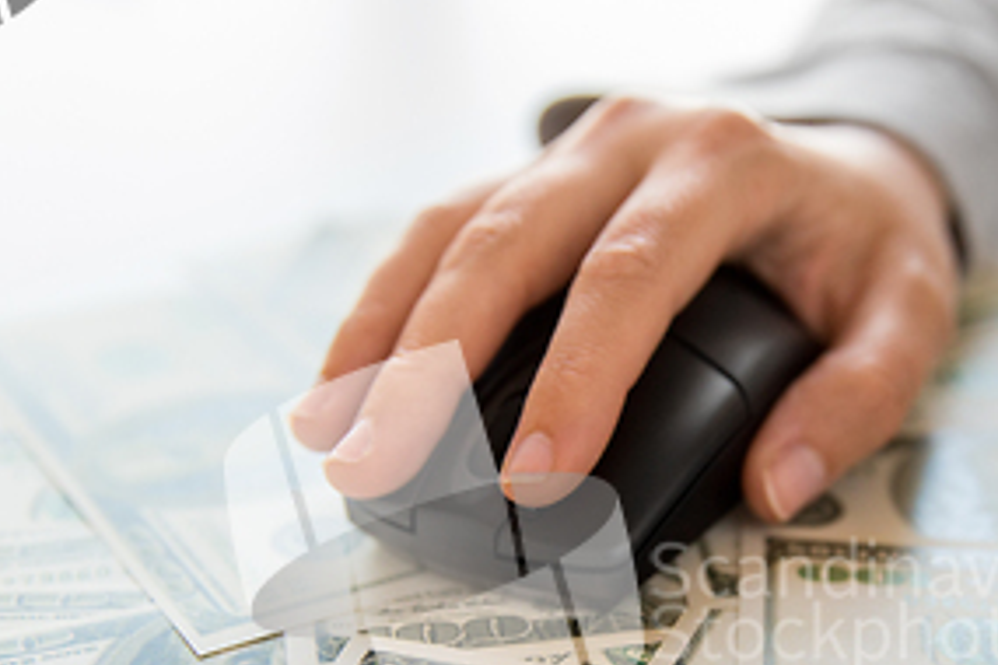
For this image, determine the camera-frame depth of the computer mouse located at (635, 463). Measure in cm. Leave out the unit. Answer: 25.2
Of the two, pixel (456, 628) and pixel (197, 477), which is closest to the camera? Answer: pixel (456, 628)
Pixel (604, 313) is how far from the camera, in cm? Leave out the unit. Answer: 25.9
